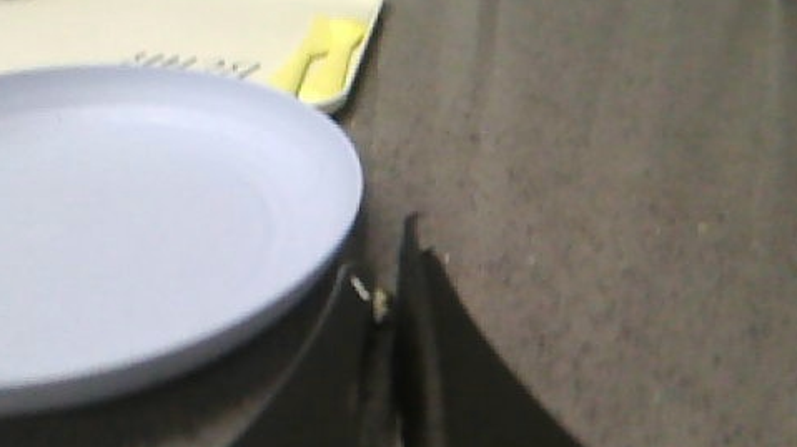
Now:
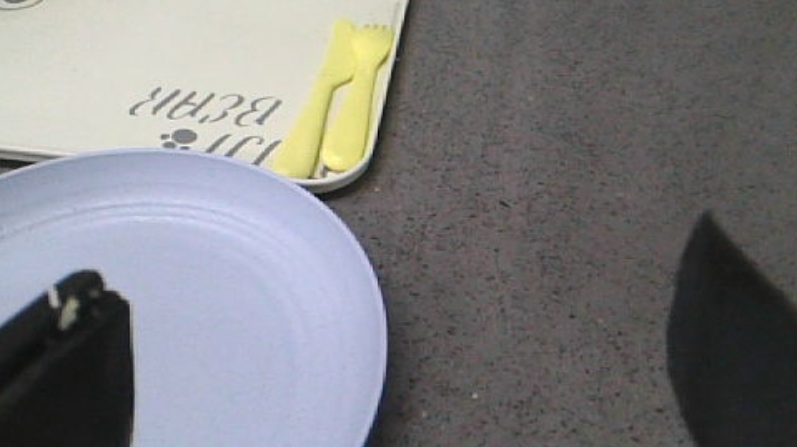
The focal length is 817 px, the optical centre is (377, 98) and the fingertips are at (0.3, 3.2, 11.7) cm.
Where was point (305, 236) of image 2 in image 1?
[285, 129]
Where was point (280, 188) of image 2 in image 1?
[263, 96]
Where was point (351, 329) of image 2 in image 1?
[330, 178]
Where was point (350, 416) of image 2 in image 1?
[326, 233]
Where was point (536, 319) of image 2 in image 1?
[505, 211]
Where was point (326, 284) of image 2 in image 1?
[307, 154]
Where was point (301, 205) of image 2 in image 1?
[283, 106]
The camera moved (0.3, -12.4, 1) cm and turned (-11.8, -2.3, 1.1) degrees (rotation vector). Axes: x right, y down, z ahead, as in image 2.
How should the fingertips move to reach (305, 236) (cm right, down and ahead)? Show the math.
Match in image 1: (285, 129)
Lens distortion: small
Corrected for the turn = (285, 129) rotated by (11.8, 2.3, -1.1) degrees = (316, -39)
Parallax in y = -39 - 236 = -275 px
Pixels from centre = -39 - 98 = -137 px
Depth = (focal length * move down - pixels from centre * move ahead) / parallax = (817 * (-12.4) - (-137) * 1) / (-275) = (-10130.8 - (-137)) / (-275) = -9993.8 / (-275) = 36.3 cm
Right of the camera = (x - centre x) * depth / focal length = (305 - 377) * 36.3 / 817 = -3.2 cm
Down from the camera = (y - centre y) * depth / focal length = (236 - 98) * 36.3 / 817 = 6.1 cm
From the fingertips = (right, down, depth) - fingertips = (-3.2, 6.1, 36.3) - (0.3, 3.2, 11.7) = (-3.5, 2.9, 24.6) cm
Between the fingers? no
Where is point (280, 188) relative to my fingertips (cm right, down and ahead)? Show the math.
Match in image 1: (263, 96)
Lens distortion: small
Corrected for the turn = (263, 96) rotated by (11.8, 2.3, -1.1) degrees = (293, -72)
Parallax in y = -72 - 188 = -260 px
Pixels from centre = -72 - 98 = -170 px
Depth = (focal length * move down - pixels from centre * move ahead) / parallax = (817 * (-12.4) - (-170) * 1) / (-260) = (-10130.8 - (-170)) / (-260) = -9960.8 / (-260) = 38.3 cm
Right of the camera = (x - centre x) * depth / focal length = (280 - 377) * 38.3 / 817 = -4.5 cm
Down from the camera = (y - centre y) * depth / focal length = (188 - 98) * 38.3 / 817 = 4.2 cm
From the fingertips = (right, down, depth) - fingertips = (-4.5, 4.2, 38.3) - (0.3, 3.2, 11.7) = (-4.8, 1.0, 26.6) cm
Between the fingers? no
